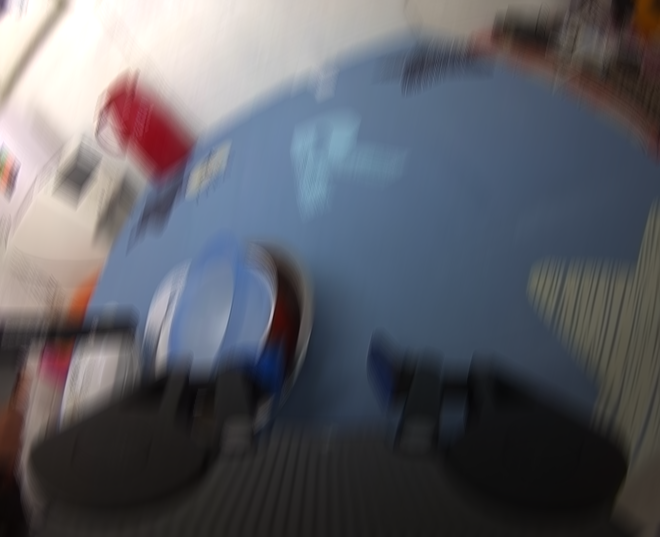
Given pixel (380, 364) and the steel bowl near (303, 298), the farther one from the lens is the steel bowl near (303, 298).
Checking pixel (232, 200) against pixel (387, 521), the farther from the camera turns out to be pixel (232, 200).
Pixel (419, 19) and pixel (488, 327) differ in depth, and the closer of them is pixel (488, 327).
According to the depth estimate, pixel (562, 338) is 13.4 centimeters from the camera.
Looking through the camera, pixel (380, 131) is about 33.9 centimeters away.
